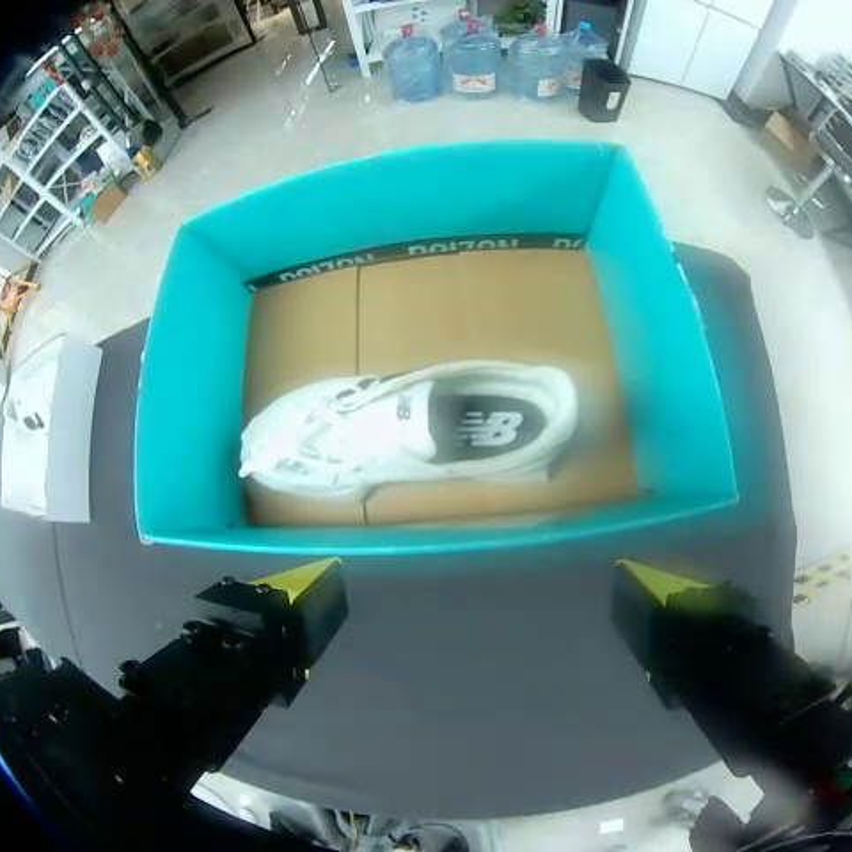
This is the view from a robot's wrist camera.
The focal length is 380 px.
If the arm on the image's right takes whichever of the two is further right, which does it take, the white sneaker or the shoebox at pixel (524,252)?
[A] the shoebox
[B] the white sneaker
[A] the shoebox
Relative to the white sneaker, does the shoebox belong to the background or the foreground of the shot?
[A] the foreground
[B] the background
[B] the background
If the shoebox tows the white sneaker behind it, which way is the pair heading in the image, left or right?
[A] left
[B] right
[B] right
If a printer prints this photo starting from its bottom edge, which of the white sneaker or the shoebox gets printed first?
[A] the shoebox
[B] the white sneaker
[B] the white sneaker
